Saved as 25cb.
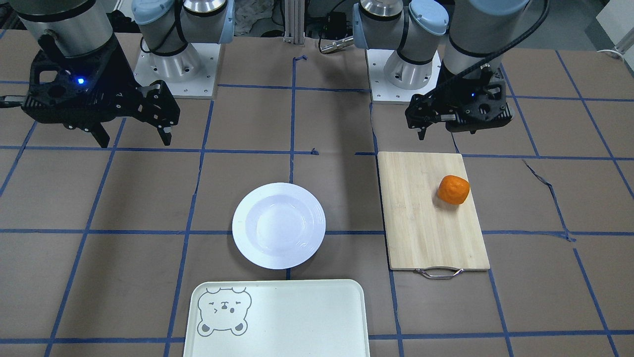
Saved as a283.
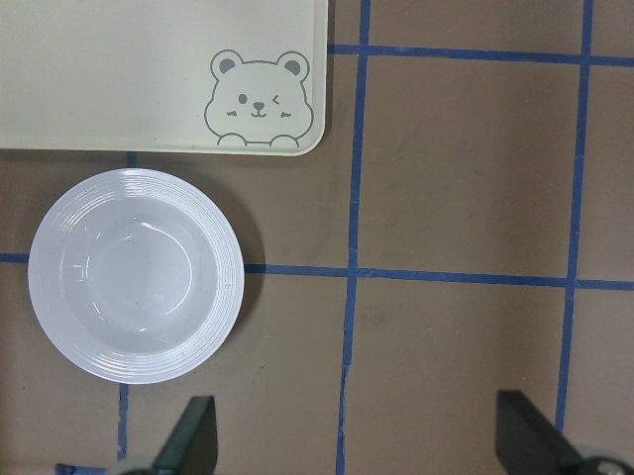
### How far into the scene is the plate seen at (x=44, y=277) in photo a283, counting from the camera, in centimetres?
47.6 cm

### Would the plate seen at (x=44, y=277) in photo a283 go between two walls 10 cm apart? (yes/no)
no

